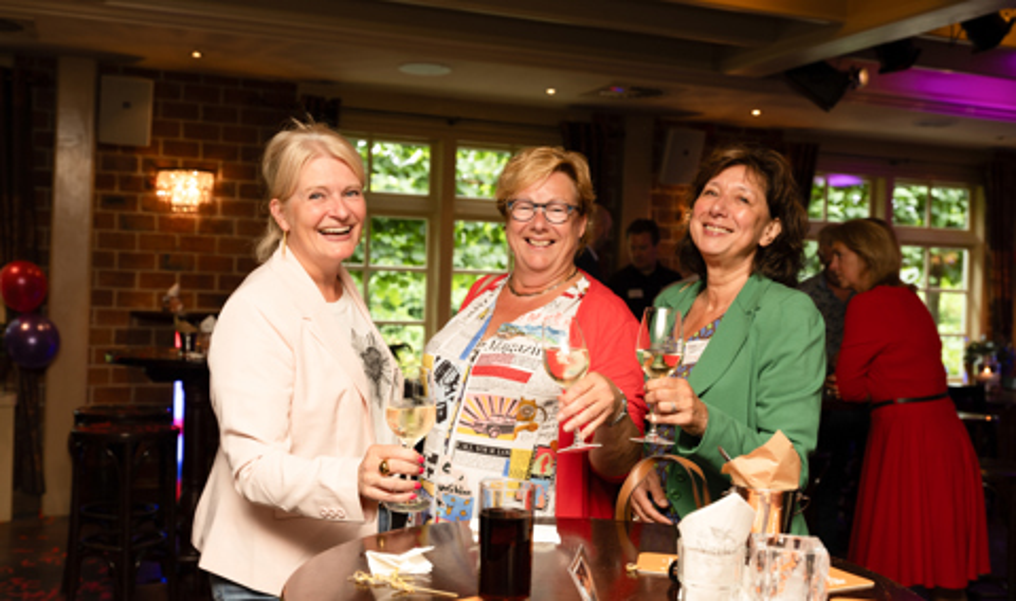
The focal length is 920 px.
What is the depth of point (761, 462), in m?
1.369
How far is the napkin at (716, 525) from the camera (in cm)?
123.5
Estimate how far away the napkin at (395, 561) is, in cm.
146.6
